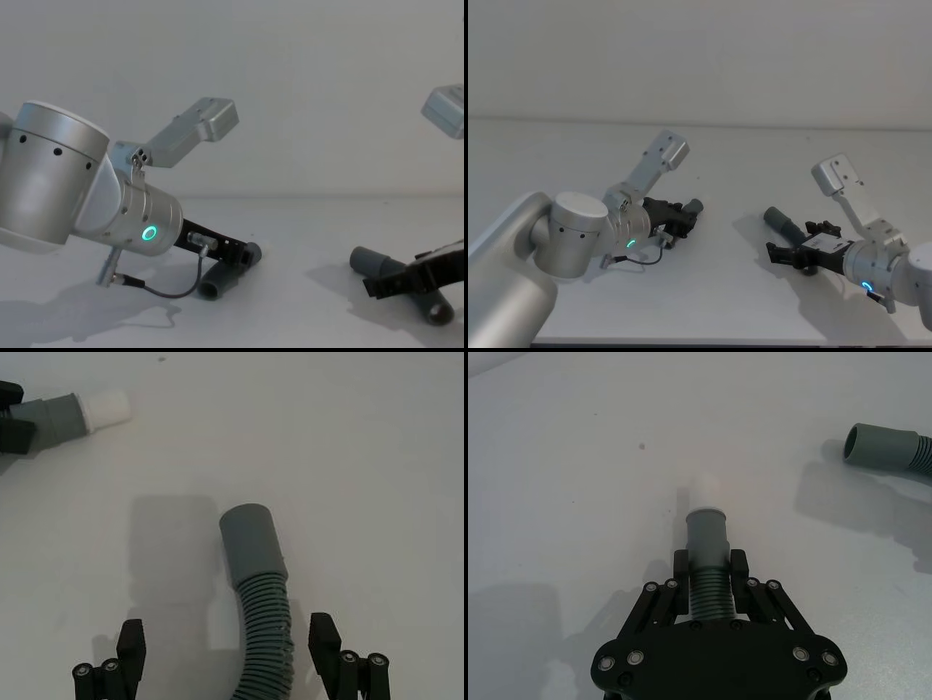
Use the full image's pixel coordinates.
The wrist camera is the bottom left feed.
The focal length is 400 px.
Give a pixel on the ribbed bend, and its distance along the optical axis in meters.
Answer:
[266, 641], 0.170 meters

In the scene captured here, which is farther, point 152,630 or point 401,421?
point 401,421

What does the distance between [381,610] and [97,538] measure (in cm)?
15.4

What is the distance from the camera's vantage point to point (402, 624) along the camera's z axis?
208mm

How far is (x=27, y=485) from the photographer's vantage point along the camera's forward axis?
0.700 ft

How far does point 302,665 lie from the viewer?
0.636 feet

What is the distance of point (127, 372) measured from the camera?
25.0 centimetres

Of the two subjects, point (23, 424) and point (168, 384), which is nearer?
point (23, 424)

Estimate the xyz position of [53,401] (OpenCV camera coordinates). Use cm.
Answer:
(-9.7, -6.7, 21.1)

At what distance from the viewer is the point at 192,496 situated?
0.222m

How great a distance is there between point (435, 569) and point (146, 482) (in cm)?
16.7

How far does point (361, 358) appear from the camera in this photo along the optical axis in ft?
0.909

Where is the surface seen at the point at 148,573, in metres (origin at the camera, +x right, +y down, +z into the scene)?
(-0.043, 0.025, 0.203)

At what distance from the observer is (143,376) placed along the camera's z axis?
25.0 centimetres

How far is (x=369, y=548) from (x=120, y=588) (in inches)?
5.36

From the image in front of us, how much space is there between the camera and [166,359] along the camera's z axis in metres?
0.257

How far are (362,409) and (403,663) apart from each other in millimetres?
155

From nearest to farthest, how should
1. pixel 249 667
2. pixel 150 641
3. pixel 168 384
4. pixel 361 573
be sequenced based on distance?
pixel 249 667 < pixel 150 641 < pixel 361 573 < pixel 168 384
